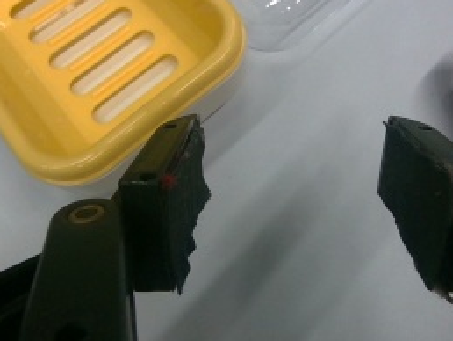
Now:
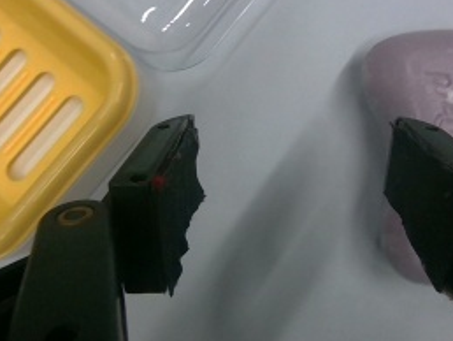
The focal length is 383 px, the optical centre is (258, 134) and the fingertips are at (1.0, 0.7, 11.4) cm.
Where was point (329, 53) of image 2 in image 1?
[414, 58]
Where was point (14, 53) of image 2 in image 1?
[120, 11]
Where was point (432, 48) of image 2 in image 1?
out of view
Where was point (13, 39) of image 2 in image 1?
out of view
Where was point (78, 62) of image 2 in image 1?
[181, 24]
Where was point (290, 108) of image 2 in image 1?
[374, 101]
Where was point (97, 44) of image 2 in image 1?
[214, 3]
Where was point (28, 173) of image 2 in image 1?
[111, 119]
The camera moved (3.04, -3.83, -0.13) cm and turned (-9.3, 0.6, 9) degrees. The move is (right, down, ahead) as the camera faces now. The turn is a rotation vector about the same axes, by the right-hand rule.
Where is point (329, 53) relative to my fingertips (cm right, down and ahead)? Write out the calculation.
Same point in image 1: (414, 58)
Lens distortion: small
Corrected for the turn = (414, 58) rotated by (9.3, -0.6, -9) degrees = (398, -34)
Parallax in y = -34 - 53 = -87 px
Pixels from centre = -34 - 134 = -168 px
Depth = (focal length * move down - pixels from centre * move ahead) / parallax = (383 * (-3.83) - (-168) * (-0.13)) / (-87) = (-1466.89 - 21.84) / (-87) = -1488.73 / (-87) = 17.1 cm
Right of the camera = (x - centre x) * depth / focal length = (329 - 258) * 17.1 / 383 = 3.2 cm
Down from the camera = (y - centre y) * depth / focal length = (53 - 134) * 17.1 / 383 = -3.6 cm
From the fingertips = (right, down, depth) - fingertips = (3.2, -3.6, 17.1) - (1.0, 0.7, 11.4) = (2.2, -4.3, 5.7) cm
If I closed now, would that point be between the fingertips? no
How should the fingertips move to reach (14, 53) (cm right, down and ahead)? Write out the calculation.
Same point in image 1: (120, 11)
Lens distortion: small
Corrected for the turn = (120, 11) rotated by (9.3, -0.6, -9) degrees = (83, -37)
Parallax in y = -37 - 53 = -90 px
Pixels from centre = -37 - 134 = -171 px
Depth = (focal length * move down - pixels from centre * move ahead) / parallax = (383 * (-3.83) - (-171) * (-0.13)) / (-90) = (-1466.89 - 22.23) / (-90) = -1489.12 / (-90) = 16.5 cm
Right of the camera = (x - centre x) * depth / focal length = (14 - 258) * 16.5 / 383 = -10.5 cm
Down from the camera = (y - centre y) * depth / focal length = (53 - 134) * 16.5 / 383 = -3.5 cm
From the fingertips = (right, down, depth) - fingertips = (-10.5, -3.5, 16.5) - (1.0, 0.7, 11.4) = (-11.5, -4.2, 5.1) cm
If I closed now, would that point be between the fingertips? no
